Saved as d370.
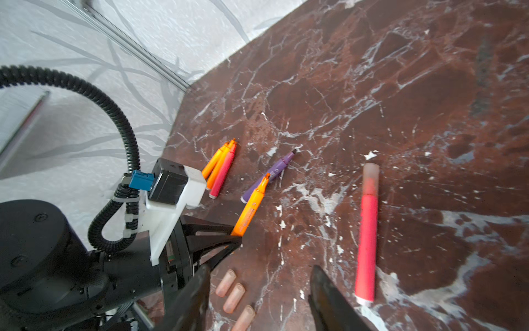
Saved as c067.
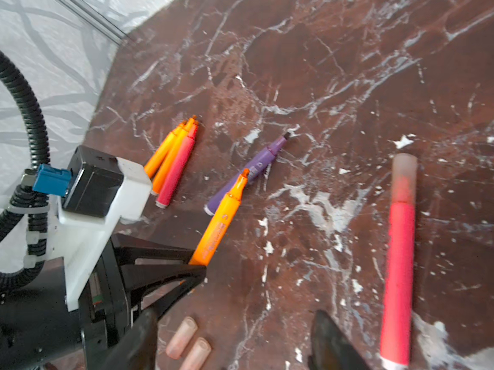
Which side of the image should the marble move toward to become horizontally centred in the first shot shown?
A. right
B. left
B.
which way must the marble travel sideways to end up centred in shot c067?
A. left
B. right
A.
